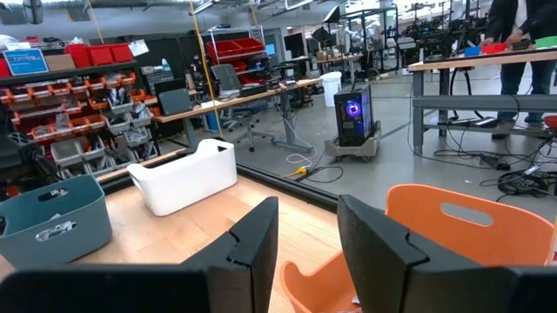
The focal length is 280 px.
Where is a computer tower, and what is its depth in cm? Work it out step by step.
Position in the image: (352, 101)
Edge pixels: (352, 90), (358, 145)
Apparent span = √((358 - 352)² + (145 - 90)²) = 55 px
True span ≈ 53.2 cm
Depth = focal length · true span / apparent span = 280 · 53.2 / 55 = 270.8 cm
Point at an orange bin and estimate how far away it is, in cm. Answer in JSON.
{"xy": [511, 243], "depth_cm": 25.1}
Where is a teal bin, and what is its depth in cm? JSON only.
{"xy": [58, 229], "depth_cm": 40.0}
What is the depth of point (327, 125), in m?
4.12
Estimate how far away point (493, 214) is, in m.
0.26
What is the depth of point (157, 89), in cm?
266.8
